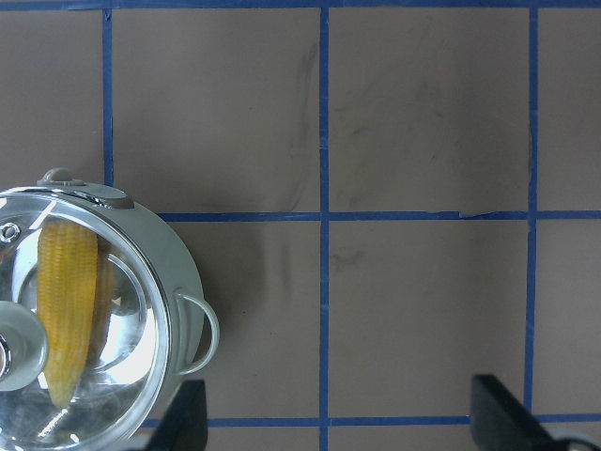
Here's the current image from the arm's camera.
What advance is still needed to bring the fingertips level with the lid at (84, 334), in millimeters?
247 mm
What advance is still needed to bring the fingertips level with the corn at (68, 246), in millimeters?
242 mm
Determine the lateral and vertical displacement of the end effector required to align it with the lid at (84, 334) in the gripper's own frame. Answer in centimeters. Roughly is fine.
left 22 cm; down 7 cm
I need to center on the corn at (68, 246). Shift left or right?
left
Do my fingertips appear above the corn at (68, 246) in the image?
no
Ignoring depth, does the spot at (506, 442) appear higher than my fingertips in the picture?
no
